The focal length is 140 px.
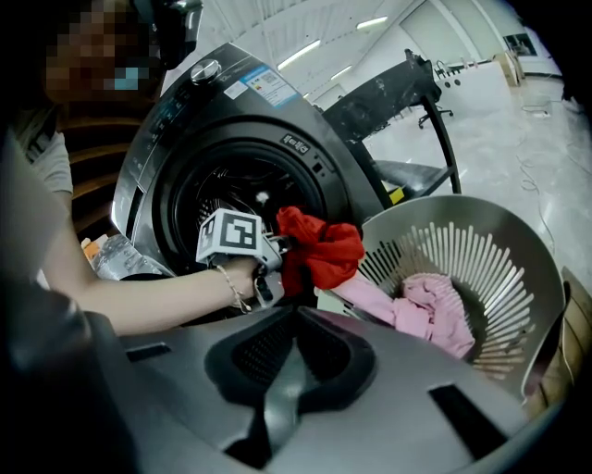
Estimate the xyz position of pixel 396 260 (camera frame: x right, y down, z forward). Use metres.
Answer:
(0.252, 0.057, 0.314)

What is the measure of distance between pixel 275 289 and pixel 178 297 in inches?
5.60

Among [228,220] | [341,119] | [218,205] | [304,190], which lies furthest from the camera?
[218,205]

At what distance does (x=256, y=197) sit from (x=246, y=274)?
592mm

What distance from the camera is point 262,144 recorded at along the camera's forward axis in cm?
24.1

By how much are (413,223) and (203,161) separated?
1.487ft

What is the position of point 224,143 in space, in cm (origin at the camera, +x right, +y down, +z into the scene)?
(-14.7, -18.8, 22.8)

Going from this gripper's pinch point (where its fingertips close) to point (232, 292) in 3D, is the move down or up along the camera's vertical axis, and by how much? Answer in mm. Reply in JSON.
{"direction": "down", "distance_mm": 26}

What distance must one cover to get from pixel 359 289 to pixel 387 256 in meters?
0.121

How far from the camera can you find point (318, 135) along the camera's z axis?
0.792 ft

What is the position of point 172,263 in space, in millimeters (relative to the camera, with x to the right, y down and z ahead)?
(-340, 68, 299)

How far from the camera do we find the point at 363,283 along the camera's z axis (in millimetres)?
271

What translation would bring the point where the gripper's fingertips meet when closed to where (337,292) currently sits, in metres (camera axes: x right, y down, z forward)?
(0.082, 0.050, 0.146)

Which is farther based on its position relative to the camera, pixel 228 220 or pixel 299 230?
pixel 299 230

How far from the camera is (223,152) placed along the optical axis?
0.770 feet

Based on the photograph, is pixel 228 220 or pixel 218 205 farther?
pixel 218 205

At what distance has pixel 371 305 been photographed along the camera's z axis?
0.897ft

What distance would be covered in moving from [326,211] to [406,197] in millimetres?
518

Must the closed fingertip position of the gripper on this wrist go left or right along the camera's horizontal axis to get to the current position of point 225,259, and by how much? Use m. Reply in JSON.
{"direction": "left", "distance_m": 0.100}

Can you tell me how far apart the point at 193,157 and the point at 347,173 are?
1.079 ft

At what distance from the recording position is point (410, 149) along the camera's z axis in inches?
59.05

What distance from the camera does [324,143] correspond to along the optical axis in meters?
0.250

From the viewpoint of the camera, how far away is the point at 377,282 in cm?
34.4

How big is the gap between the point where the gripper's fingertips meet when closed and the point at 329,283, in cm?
14.6

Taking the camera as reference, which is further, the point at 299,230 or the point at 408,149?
the point at 408,149

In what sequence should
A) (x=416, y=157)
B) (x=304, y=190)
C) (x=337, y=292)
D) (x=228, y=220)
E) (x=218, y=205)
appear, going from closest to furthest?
(x=228, y=220) < (x=337, y=292) < (x=304, y=190) < (x=218, y=205) < (x=416, y=157)

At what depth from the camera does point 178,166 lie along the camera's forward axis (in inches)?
8.65
